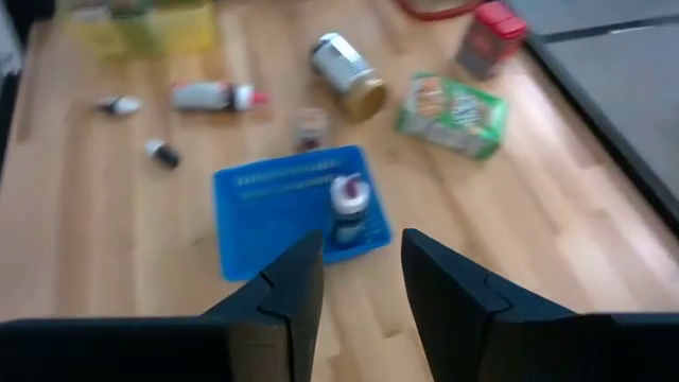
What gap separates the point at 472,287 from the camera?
0.068 m

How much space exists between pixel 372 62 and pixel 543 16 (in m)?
2.267

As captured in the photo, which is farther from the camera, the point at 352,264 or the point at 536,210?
the point at 536,210

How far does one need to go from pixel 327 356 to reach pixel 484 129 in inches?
11.96

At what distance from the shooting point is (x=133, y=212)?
1.230 ft

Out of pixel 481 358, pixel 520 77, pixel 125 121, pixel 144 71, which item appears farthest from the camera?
pixel 520 77

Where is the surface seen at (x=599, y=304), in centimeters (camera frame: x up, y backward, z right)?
(-11.8, -35.3, 27.3)

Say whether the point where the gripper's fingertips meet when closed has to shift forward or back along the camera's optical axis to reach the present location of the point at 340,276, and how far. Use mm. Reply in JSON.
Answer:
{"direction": "forward", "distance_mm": 245}

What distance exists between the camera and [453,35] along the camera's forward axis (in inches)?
21.75

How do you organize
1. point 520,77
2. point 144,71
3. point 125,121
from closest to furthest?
1. point 125,121
2. point 144,71
3. point 520,77

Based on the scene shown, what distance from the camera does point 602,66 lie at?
6.414 ft

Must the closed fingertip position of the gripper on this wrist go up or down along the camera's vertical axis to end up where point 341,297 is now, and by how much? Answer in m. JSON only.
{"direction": "down", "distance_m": 0.088}

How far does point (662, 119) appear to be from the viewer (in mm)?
1779

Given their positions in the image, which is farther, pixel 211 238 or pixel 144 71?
pixel 144 71

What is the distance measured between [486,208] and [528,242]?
0.190 feet

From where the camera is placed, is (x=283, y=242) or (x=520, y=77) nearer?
(x=283, y=242)

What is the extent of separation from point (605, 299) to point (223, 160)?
0.448 m

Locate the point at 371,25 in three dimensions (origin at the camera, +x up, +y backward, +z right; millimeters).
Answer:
(266, -554, 55)

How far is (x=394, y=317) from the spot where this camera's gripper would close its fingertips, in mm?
255

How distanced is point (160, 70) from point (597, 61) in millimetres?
2388

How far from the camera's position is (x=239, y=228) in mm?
371

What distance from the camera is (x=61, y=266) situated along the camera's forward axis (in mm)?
342

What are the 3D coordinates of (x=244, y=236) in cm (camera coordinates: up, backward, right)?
(-4.8, -36.7, -9.9)

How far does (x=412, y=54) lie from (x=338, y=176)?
0.260 m

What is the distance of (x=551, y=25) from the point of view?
2118 mm

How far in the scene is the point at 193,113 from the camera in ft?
1.466

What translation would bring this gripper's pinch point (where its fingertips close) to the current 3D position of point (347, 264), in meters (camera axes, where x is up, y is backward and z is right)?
(-0.059, -0.251, 0.000)
